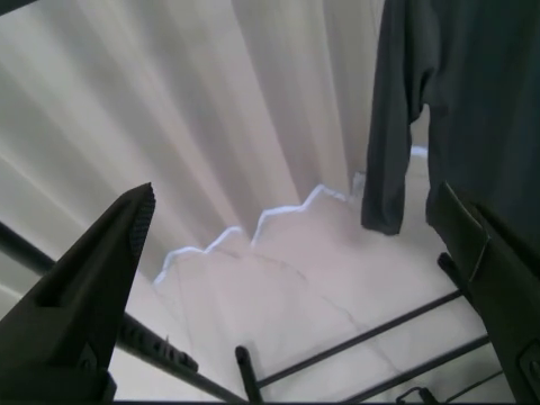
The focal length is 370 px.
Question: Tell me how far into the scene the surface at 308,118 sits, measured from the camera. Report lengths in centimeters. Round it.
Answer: Roughly 117 centimeters.

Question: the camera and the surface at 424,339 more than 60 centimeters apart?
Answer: Yes.

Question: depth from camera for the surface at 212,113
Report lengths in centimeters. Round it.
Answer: Roughly 103 centimeters.

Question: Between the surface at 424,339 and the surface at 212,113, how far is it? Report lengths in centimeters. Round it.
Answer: Roughly 88 centimeters.

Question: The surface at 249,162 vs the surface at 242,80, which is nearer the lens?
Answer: The surface at 242,80.

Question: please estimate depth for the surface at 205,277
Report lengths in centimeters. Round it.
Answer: Roughly 135 centimeters.

